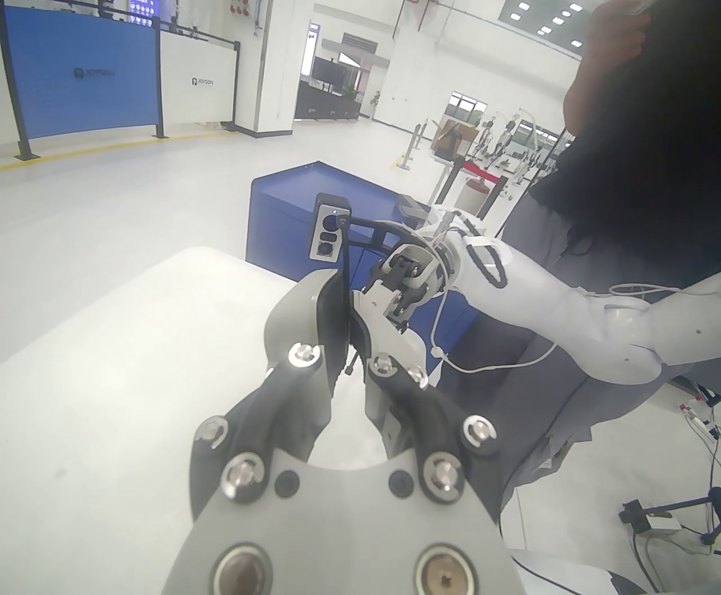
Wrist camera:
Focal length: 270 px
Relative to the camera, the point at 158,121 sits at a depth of 2.9 metres.
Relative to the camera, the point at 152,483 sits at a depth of 0.3 metres.
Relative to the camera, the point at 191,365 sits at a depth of 0.4 metres.
